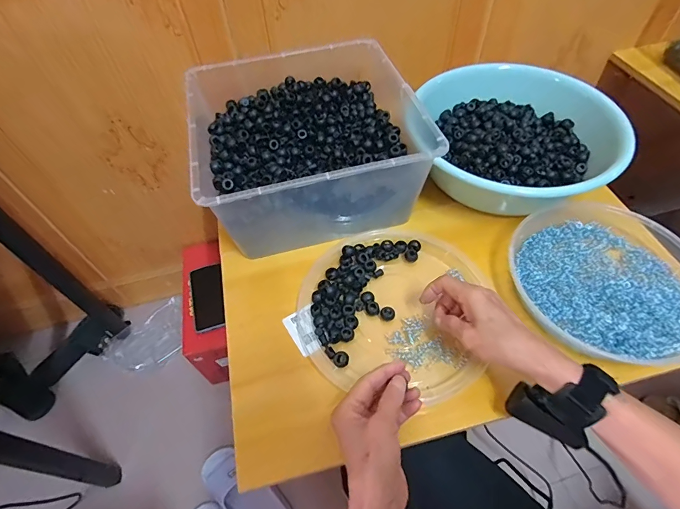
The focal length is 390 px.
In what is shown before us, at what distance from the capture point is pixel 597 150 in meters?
0.574

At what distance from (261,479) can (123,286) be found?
2.633 feet

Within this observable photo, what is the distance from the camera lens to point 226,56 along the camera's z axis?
61.9 centimetres

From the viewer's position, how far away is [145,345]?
963 mm

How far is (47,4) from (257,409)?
1.917ft

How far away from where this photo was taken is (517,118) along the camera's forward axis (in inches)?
24.47

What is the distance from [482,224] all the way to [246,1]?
479mm

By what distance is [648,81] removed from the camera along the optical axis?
769 mm

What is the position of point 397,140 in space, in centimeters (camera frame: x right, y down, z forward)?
(8.1, -16.1, 54.4)

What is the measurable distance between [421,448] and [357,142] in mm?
406

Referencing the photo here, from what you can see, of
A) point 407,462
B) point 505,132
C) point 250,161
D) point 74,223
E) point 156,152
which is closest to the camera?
point 407,462

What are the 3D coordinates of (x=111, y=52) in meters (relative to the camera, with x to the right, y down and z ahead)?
(-0.340, -0.301, 0.573)

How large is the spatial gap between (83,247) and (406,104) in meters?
0.762

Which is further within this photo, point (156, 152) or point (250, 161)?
point (156, 152)

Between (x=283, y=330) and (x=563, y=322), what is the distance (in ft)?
1.092

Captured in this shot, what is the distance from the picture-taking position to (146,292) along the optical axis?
40.96 inches

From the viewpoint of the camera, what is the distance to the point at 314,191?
1.513ft

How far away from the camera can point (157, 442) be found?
0.863 m

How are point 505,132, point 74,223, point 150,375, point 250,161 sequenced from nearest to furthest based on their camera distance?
point 250,161
point 505,132
point 74,223
point 150,375

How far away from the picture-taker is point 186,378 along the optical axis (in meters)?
0.969

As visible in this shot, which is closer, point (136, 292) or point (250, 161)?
point (250, 161)

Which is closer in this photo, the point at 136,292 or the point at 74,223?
the point at 74,223

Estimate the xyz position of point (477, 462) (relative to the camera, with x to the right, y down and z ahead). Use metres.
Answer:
(0.148, 0.224, 0.414)
